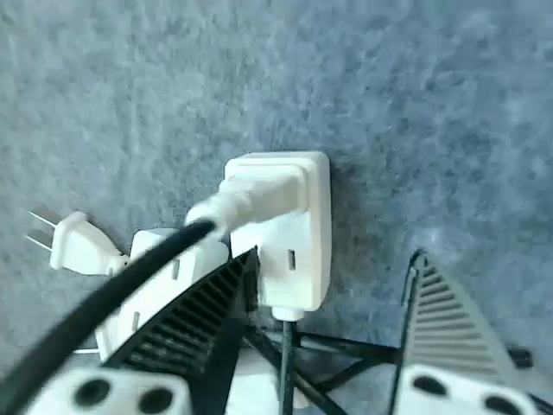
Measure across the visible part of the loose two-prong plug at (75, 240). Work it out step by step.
Physical size ≈ 2.3 cm
Opposite edges: (51, 266), (92, 224)
Size in pixels = sqrt((92 - 51)^2 + (266 - 224)^2) = 59 px
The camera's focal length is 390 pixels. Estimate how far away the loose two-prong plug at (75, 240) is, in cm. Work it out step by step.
Distance = focal length * physical size / size in pixels = 390 * 2.3 / 59 = 15.2 cm
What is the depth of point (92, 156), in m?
0.15
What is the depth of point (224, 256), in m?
0.14
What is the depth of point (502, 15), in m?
0.10
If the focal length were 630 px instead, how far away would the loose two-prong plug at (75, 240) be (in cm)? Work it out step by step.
Distance = focal length * physical size / size in pixels = 630 * 2.3 / 59 = 24.6 cm
